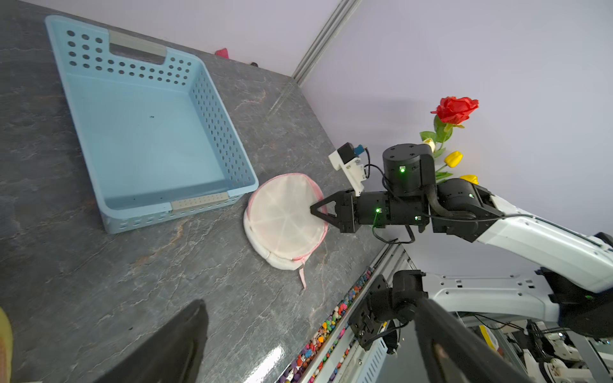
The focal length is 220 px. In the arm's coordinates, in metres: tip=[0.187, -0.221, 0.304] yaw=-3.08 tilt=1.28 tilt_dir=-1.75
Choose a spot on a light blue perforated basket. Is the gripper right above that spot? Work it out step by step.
Light blue perforated basket: at (169, 165)
Where the gripper would land: (165, 363)
Offset right in the picture ≈ -0.098 m
Offset up in the picture ≈ 0.256 m
Picture right, in the arm's axes = (cos(yaw), sin(yaw)) = (cos(-3.08), sin(-3.08)) = (-0.998, -0.062)
Picture up, in the arm's axes = (-sin(yaw), cos(yaw)) = (0.062, -0.998)
Move = offset right × picture right + offset up × picture up = -0.098 × (-0.998, -0.062) + 0.256 × (0.062, -0.998) = (0.114, -0.249) m
Target = tip + move = (0.187, -0.221) + (0.114, -0.249) = (0.301, -0.470) m
Distance to move = √(0.114² + (-0.249)²) = 0.274 m
Lined up (within 0.02 m)? 0.274 ≥ 0.02, so no
